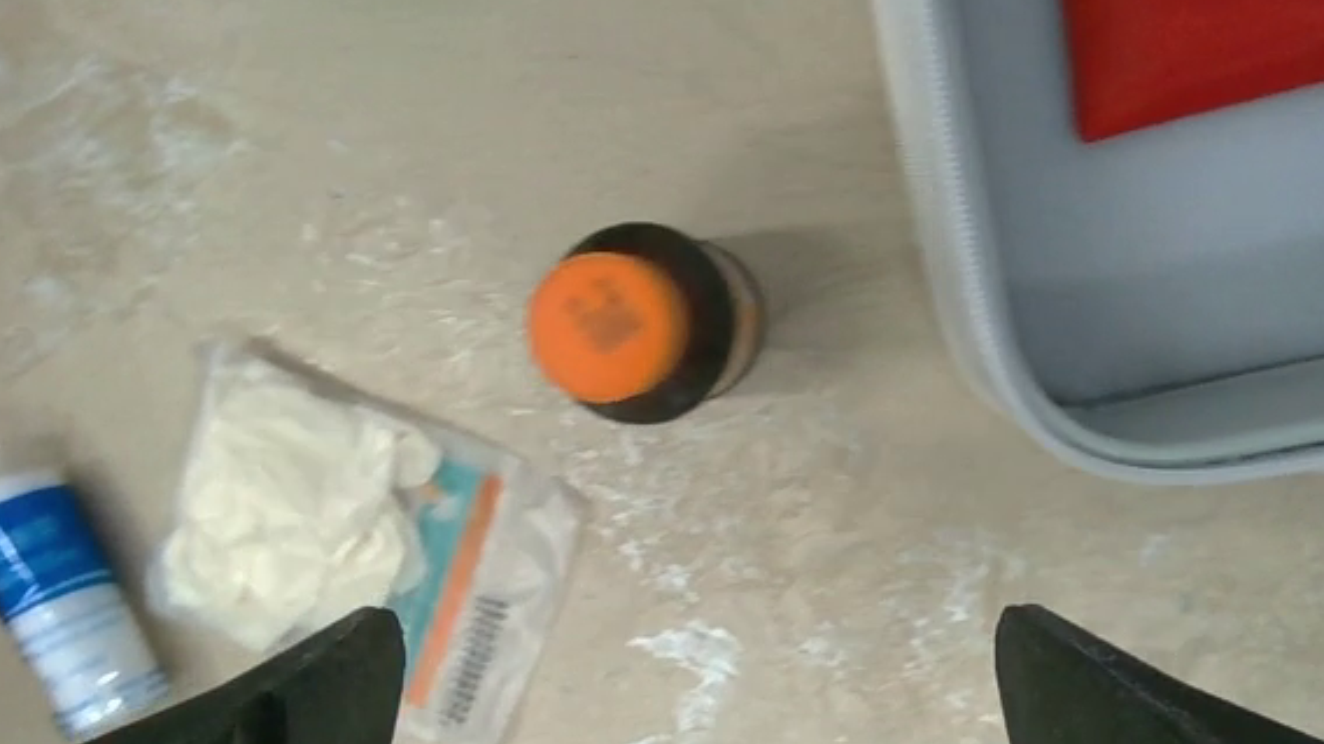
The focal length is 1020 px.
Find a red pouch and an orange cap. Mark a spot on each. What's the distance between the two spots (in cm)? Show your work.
Red pouch: at (1208, 24), depth ~ 23.3 cm
Orange cap: at (611, 311), depth ~ 19.0 cm
Difference in the image plane ~ 15.4 cm
Depth difference = 23.3 - 19.0 = 4.3 cm
Total distance = sqrt(difference in the image plane**2 + depth difference**2) = sqrt(15.4**2 + 4.3**2) = 16.0 cm
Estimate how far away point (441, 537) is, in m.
0.309
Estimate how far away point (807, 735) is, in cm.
30.6
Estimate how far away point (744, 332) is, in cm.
24.0
